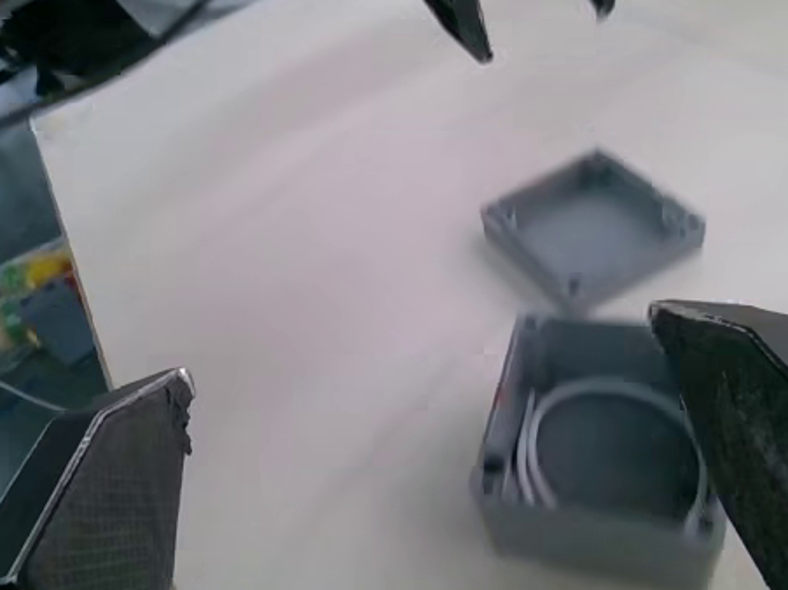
<question>Which side, right or left, should the arm veer to deliberately nudge the shallow square grey plastic lid?</question>
<answer>right</answer>
<question>Suppose the planner flips the frame vertically. Which side, left or right, holds the shallow square grey plastic lid?</question>
<answer>right</answer>
